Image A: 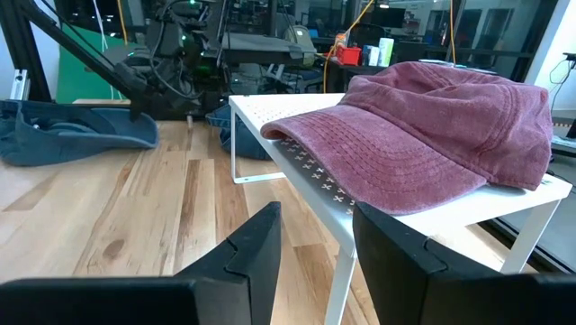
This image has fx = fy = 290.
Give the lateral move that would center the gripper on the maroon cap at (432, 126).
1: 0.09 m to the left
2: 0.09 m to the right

2

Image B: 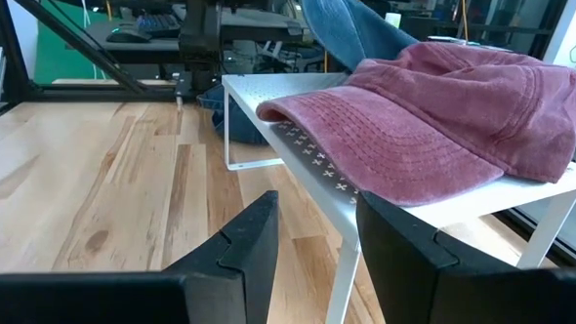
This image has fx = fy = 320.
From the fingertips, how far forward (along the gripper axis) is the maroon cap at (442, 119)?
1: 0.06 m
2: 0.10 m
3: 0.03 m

2

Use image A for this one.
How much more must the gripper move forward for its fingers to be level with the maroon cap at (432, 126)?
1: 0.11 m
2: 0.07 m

1

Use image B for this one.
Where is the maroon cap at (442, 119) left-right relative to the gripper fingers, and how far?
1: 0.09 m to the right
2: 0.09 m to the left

1

